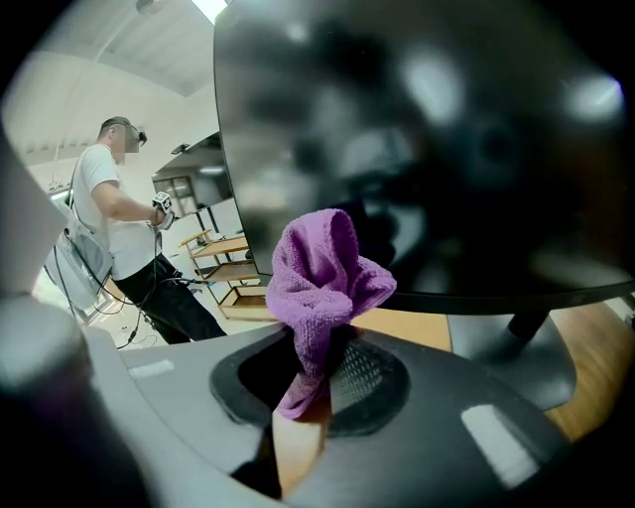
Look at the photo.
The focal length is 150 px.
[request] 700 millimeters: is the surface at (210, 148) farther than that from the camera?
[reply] yes
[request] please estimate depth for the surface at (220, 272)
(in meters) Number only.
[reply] 1.212
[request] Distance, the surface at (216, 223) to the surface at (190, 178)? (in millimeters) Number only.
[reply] 666
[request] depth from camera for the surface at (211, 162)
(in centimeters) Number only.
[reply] 115.3
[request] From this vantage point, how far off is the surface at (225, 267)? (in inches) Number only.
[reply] 50.9
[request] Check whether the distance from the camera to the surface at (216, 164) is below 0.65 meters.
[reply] no
